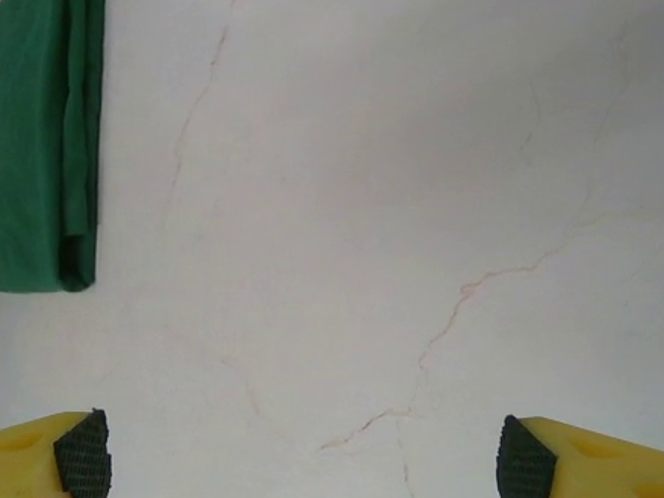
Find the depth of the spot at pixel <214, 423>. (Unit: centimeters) Looks like 26.0cm.
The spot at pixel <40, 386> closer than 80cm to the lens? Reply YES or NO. YES
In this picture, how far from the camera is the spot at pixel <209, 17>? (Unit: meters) Approximately 0.276m.
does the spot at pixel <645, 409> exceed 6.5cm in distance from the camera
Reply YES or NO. YES
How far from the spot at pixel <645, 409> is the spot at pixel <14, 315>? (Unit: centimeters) Roughly 40.2cm in a straight line.
